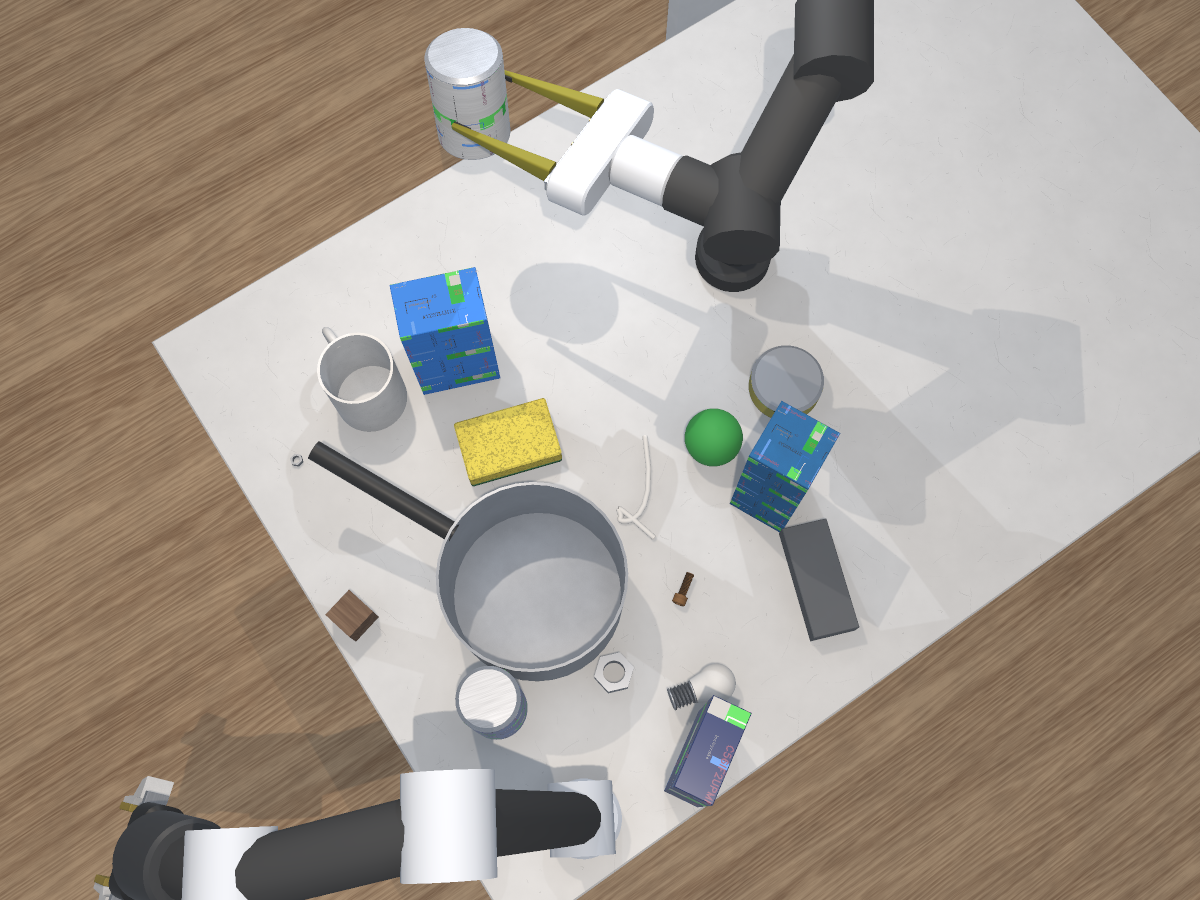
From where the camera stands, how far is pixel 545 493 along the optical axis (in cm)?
129.9

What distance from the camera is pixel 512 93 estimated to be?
2.385 metres

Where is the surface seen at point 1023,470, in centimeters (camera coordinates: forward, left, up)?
(139.4, -49.3, -2.4)

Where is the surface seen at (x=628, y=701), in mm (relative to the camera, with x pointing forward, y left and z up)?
(1317, -31, -277)

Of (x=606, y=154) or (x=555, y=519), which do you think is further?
(x=555, y=519)

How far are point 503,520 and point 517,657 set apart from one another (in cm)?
15.7

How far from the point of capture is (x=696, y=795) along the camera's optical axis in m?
1.107

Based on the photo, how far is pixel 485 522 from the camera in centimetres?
134.0

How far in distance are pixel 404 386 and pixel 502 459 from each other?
152 mm

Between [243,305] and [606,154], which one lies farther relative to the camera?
[243,305]

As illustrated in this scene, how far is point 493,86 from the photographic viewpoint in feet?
3.727

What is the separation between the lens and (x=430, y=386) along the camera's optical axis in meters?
1.401

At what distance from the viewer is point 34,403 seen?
7.198 ft

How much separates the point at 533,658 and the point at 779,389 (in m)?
0.417

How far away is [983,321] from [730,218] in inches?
20.36

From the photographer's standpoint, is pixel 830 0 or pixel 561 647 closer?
pixel 830 0

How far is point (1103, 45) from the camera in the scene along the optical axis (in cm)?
156.4
